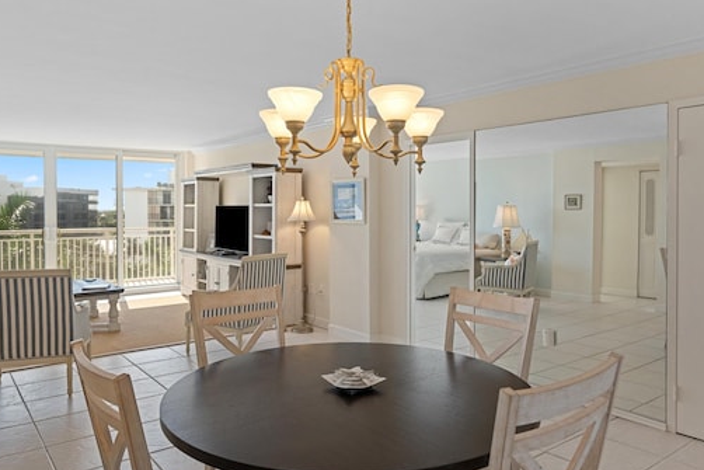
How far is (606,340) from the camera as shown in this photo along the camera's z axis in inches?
146

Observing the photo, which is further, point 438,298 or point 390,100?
point 438,298

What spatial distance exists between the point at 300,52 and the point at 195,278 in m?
5.03

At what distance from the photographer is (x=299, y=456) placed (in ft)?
4.47

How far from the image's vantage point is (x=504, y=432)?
1.10 metres

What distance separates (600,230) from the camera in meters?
3.80

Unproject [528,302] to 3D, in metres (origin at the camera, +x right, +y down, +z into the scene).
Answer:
(0.77, 0.29, 2.38)

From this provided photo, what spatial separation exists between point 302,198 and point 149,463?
5.06m

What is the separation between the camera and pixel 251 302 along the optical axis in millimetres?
2642

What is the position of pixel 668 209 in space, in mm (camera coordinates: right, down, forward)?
(1936, -156, 3360)

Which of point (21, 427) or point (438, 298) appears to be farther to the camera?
point (438, 298)

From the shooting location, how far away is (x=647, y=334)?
3570mm

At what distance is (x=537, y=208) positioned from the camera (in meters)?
4.17

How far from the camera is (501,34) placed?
3070 millimetres

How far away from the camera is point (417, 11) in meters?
2.72

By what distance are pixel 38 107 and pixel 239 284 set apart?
2622mm

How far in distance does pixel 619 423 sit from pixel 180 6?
11.8 ft

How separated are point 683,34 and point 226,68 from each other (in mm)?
2813

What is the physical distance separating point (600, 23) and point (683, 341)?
1.93 m

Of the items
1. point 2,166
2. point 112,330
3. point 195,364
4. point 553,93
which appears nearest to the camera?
point 553,93

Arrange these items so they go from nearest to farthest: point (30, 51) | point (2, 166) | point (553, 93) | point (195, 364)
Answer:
1. point (30, 51)
2. point (553, 93)
3. point (195, 364)
4. point (2, 166)

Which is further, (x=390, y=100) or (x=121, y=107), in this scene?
(x=121, y=107)

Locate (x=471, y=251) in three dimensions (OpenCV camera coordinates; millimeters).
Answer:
(1001, 139, 4551)
